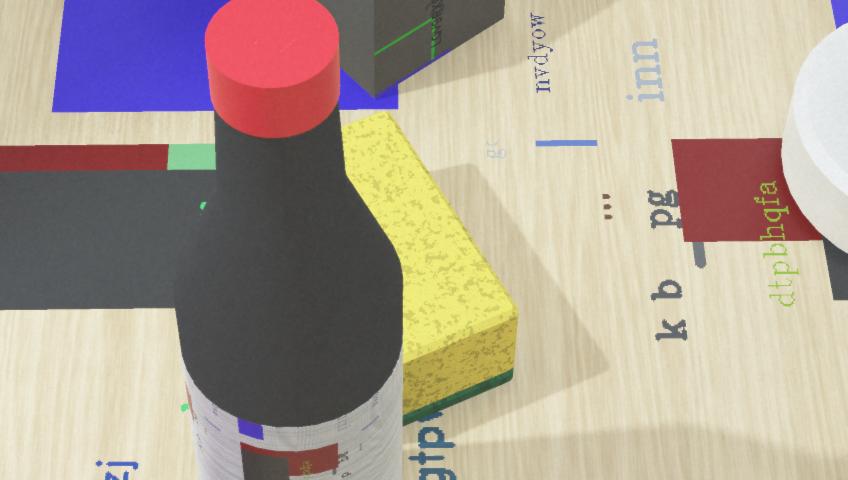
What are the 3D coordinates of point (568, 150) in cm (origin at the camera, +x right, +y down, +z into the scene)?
(5.2, -3.2, 74.0)

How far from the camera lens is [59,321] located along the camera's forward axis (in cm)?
69.2

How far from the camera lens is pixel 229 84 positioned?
0.45 meters

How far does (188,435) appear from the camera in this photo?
2.182 feet

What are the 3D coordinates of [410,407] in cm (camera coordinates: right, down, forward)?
(-0.4, 5.4, 66.0)

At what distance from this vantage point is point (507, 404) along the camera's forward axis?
67.4 cm

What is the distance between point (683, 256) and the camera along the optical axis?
71.2 centimetres

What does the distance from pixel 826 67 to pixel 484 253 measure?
0.14 m

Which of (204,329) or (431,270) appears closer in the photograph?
(204,329)

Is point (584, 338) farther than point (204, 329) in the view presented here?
Yes

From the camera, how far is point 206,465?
1.876 feet

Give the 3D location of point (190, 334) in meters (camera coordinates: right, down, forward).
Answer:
(-0.059, 0.024, 0.521)

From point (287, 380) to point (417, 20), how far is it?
9.99 inches

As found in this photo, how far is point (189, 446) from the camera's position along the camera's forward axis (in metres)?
0.66

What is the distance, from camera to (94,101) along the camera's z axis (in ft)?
2.47

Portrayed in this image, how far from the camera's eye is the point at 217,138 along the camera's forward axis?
478 mm

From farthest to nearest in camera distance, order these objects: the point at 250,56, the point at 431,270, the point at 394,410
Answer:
1. the point at 431,270
2. the point at 394,410
3. the point at 250,56

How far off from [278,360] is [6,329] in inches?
8.14

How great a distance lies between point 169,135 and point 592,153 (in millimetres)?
153

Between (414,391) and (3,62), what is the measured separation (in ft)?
0.72

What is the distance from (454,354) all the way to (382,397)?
0.349 ft

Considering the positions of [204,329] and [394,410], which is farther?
[394,410]

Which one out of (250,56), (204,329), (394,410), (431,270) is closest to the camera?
(250,56)
